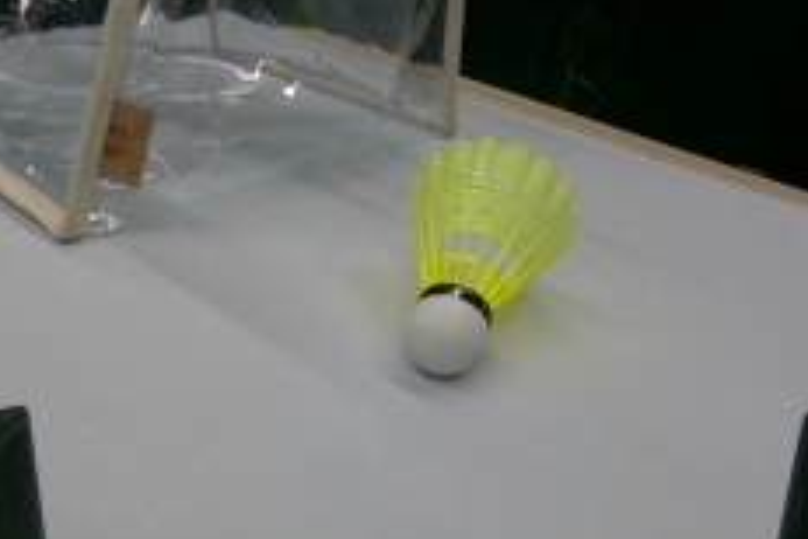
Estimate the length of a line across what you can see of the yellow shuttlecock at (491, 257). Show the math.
Physical size: about 5.1 cm
Edge pixels: (419, 256), (556, 259)
Apparent size = sqrt((556 - 419)^2 + (259 - 256)^2) = 137 px
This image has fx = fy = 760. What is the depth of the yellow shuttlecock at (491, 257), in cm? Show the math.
Depth = focal length * physical size / apparent size = 760 * 5.1 / 137 = 28.3 cm
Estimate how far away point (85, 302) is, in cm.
27.6
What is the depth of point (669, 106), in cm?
167.4
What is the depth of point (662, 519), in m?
0.213
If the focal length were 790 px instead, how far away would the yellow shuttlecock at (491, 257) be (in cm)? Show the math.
Depth = focal length * physical size / apparent size = 790 * 5.1 / 137 = 29.4 cm
